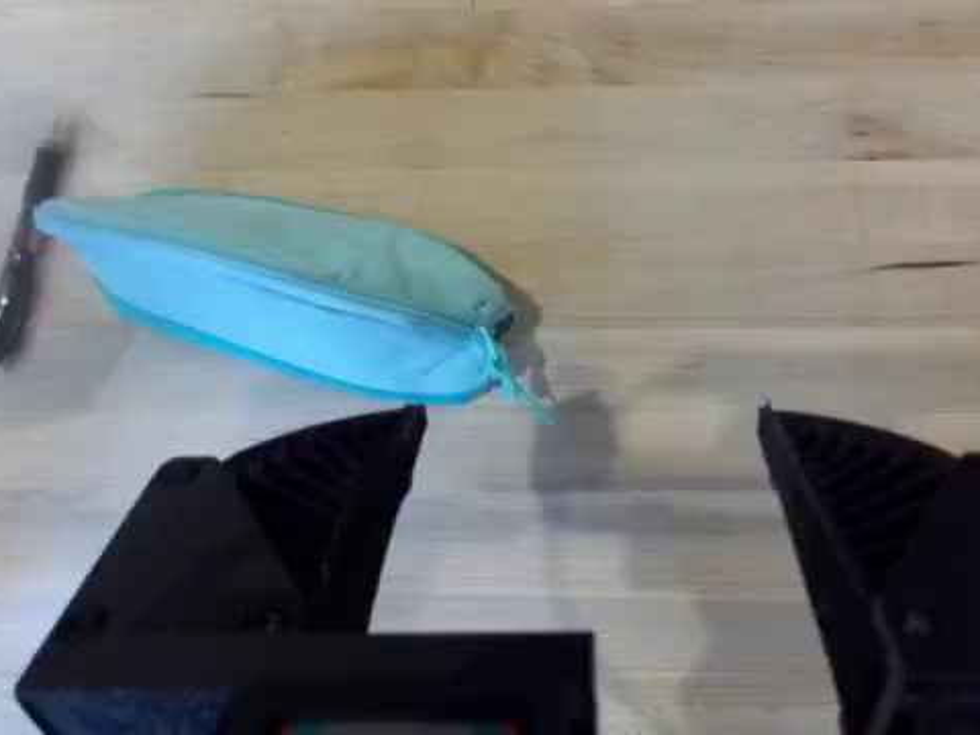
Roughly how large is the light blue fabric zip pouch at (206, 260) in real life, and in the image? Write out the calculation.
Actual size: about 21.7 cm
Opposite edges: (35, 213), (497, 342)
Size in pixels = sqrt((497 - 35)^2 + (342 - 213)^2) = 480 px
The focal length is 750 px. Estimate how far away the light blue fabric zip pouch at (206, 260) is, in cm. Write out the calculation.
Depth = focal length * actual size / size in pixels = 750 * 21.7 / 480 = 33.9 cm
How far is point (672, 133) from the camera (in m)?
0.416
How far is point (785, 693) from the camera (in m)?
0.393
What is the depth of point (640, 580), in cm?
40.1
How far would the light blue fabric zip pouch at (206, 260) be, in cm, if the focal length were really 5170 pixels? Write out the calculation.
Depth = focal length * actual size / size in pixels = 5170 * 21.7 / 480 = 233.7 cm
